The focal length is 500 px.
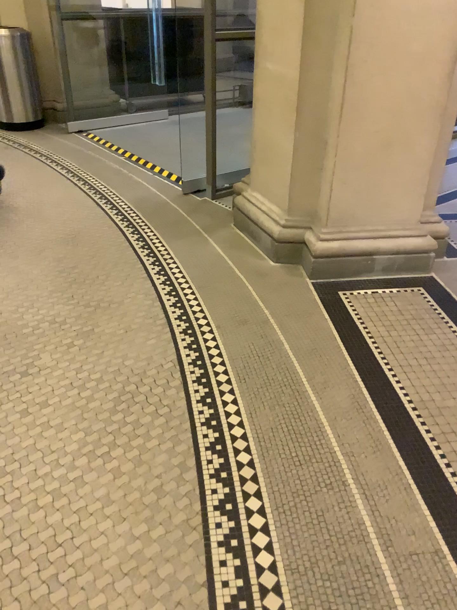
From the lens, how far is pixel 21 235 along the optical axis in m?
3.35

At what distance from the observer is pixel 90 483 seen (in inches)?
66.1

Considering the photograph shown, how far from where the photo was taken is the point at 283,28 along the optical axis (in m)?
2.67

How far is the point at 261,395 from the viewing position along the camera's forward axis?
2.06 meters

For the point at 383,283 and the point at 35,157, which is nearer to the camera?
the point at 383,283

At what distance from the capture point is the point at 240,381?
7.01 feet

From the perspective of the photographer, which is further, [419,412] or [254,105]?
[254,105]

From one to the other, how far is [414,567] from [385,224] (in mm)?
1879

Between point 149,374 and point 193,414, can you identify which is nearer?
point 193,414

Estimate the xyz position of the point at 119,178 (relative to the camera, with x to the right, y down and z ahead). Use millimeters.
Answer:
(-939, -1035, 4367)

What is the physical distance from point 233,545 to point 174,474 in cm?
33

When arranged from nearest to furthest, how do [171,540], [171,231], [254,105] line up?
[171,540]
[254,105]
[171,231]

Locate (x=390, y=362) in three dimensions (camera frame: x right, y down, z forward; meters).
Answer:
(0.73, 0.29, 2.26)

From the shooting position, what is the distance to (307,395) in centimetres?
206

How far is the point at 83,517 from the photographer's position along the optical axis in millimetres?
1573

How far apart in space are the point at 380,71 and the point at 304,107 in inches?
16.8

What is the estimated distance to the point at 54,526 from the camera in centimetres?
155

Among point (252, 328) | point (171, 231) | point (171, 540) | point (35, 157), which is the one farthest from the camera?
point (35, 157)

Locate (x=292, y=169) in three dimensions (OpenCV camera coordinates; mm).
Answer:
(374, -741, 2895)

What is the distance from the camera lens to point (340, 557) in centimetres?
148

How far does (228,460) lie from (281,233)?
1648 millimetres

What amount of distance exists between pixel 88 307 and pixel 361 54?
6.00 feet

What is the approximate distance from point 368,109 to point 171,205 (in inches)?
70.1
